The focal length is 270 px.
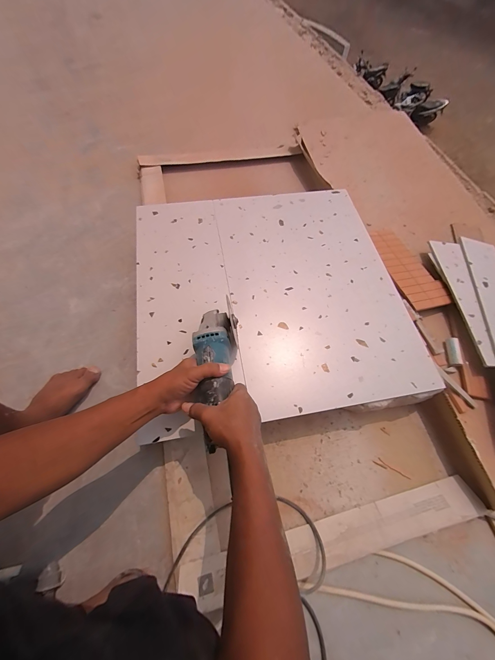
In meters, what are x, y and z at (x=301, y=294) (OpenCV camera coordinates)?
(0.125, -0.082, 0.611)

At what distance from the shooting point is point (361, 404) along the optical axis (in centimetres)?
51.9

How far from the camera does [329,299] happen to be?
61.0 cm

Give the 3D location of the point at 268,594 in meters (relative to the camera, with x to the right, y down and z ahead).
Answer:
(0.018, 0.227, 0.228)

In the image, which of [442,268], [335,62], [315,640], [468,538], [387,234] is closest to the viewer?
[315,640]

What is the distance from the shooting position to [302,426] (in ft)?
1.92

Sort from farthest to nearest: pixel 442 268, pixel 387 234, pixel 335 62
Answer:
pixel 335 62
pixel 387 234
pixel 442 268

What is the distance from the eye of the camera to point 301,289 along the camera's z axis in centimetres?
61.7

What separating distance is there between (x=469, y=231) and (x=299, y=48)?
1.43 metres

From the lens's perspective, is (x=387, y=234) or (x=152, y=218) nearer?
(x=152, y=218)

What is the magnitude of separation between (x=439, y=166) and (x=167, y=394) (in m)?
1.26

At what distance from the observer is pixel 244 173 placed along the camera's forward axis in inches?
37.63

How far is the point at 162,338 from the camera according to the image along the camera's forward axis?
0.55m

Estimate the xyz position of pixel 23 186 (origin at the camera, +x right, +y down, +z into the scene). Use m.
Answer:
(-0.791, -0.507, 0.939)

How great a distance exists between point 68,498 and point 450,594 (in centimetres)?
71.7

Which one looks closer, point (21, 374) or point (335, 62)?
point (21, 374)

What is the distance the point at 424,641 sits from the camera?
17.68 inches

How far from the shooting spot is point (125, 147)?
3.324 ft

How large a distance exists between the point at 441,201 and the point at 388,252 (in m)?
0.35

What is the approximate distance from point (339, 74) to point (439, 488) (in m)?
1.79

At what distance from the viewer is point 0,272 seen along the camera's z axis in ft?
2.46

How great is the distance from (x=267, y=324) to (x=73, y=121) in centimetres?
123.5

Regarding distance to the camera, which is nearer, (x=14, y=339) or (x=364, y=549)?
(x=364, y=549)
